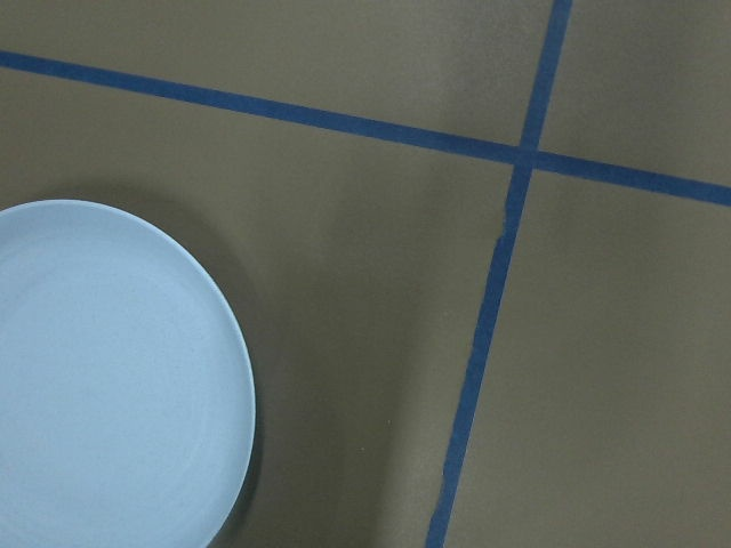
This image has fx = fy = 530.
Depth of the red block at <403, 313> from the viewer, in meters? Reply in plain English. No red block in view, so I can't say.
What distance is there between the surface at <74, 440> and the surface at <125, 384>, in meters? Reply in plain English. Best guess: 0.048 m.
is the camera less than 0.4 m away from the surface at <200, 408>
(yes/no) yes
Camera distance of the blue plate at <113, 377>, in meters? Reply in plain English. About 0.315 m from the camera.
